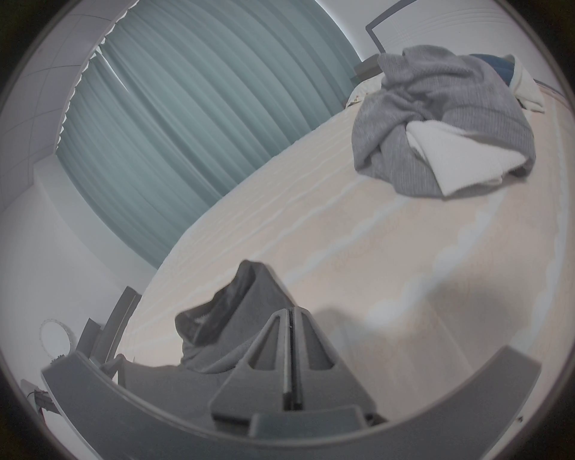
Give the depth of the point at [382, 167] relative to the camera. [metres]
0.157 metres
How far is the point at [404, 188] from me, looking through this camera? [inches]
5.1 inches
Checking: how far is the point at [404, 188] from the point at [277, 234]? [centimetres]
17.2 centimetres
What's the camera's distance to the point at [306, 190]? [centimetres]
28.3 centimetres
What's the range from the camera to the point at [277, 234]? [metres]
0.231 metres
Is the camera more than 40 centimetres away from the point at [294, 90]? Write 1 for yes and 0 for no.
1
